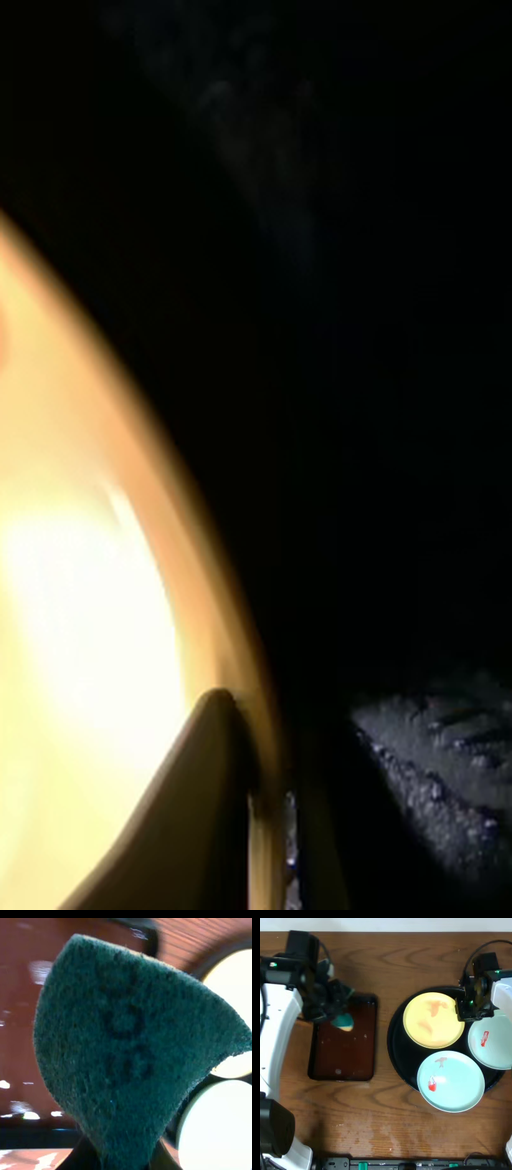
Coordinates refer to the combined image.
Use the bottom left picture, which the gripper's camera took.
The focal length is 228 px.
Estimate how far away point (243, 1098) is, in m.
0.381
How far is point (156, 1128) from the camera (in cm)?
6.5
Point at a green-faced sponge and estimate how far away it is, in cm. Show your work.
Pixel: (132, 1051)
Edges: (49, 974), (181, 1100)
Size in the image = sqrt((181 - 49)**2 + (1100 - 974)**2) = 182 px
Real size ~ 5.5 cm
Depth = focal length * real size / size in the image = 228 * 5.5 / 182 = 6.9 cm
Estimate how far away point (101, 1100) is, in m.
0.065
